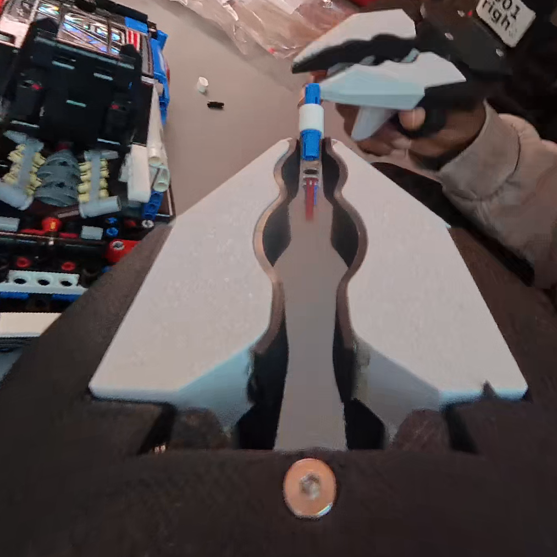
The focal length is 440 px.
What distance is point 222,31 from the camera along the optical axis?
20.19 inches

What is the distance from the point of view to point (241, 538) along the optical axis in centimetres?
5.4

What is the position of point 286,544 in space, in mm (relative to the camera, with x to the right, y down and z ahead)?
(1, 26, 53)

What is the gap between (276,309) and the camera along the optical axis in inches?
3.13

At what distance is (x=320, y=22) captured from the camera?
0.528 m

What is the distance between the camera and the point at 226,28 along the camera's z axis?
0.478 meters

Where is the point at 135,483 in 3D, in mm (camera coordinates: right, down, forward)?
(-16, 22, 58)

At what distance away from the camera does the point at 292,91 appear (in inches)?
19.14

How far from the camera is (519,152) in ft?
1.080

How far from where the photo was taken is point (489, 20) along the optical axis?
261mm

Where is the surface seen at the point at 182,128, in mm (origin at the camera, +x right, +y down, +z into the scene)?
(-74, -122, 336)

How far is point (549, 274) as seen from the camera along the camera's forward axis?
394 mm
